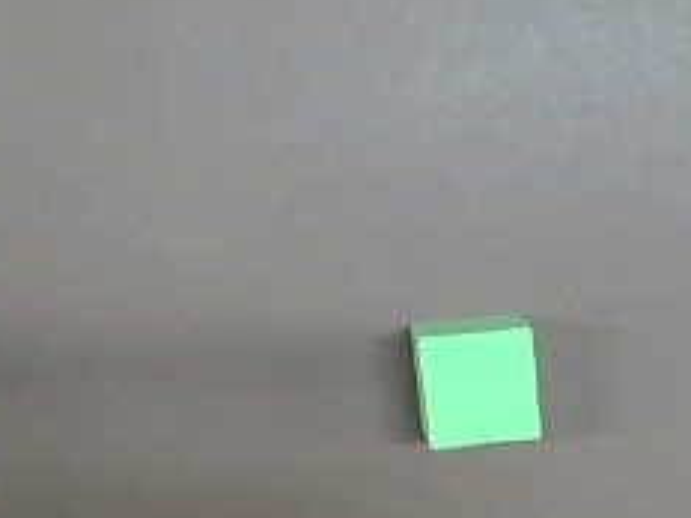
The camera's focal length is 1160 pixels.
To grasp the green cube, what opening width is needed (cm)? 6.1
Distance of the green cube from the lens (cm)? 59.1
